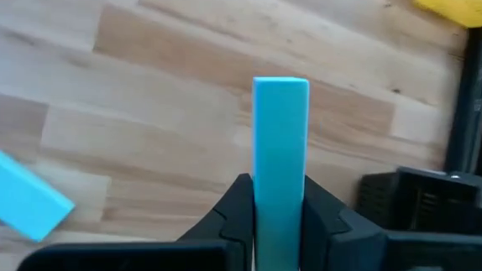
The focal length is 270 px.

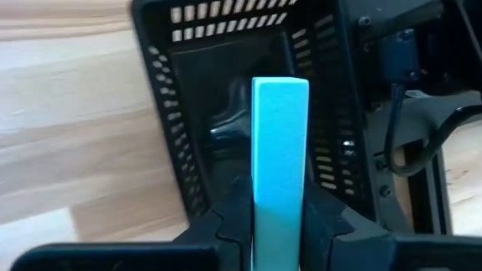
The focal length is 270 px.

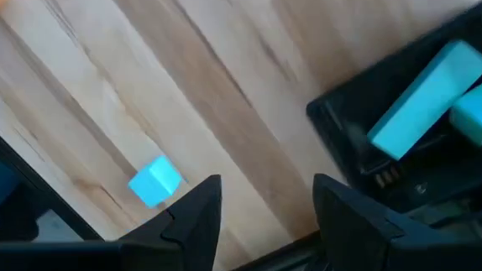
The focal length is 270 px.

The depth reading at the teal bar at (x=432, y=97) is 20.1 centimetres.
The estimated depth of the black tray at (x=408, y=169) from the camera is 23.4 centimetres.
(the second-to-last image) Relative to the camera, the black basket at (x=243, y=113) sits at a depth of 19.5 centimetres.
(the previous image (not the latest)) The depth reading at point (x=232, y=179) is 19.9 centimetres.
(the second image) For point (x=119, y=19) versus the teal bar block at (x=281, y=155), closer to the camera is the teal bar block at (x=281, y=155).
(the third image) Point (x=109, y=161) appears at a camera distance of 27.4 centimetres.
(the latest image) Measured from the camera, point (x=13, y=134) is 27.1 centimetres away.
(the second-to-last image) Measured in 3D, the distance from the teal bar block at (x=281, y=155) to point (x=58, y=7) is 17.4 centimetres.
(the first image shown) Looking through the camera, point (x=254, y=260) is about 8.2 centimetres away.
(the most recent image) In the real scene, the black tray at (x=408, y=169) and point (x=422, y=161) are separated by 1.3 centimetres, point to point.
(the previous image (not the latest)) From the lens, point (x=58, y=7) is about 16.6 centimetres away.
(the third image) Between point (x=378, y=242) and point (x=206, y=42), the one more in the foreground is point (x=378, y=242).
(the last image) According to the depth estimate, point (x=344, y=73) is 22.2 centimetres from the camera.
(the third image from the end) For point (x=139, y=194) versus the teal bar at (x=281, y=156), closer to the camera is the teal bar at (x=281, y=156).
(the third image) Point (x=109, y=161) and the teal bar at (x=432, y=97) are 29.1 centimetres apart.
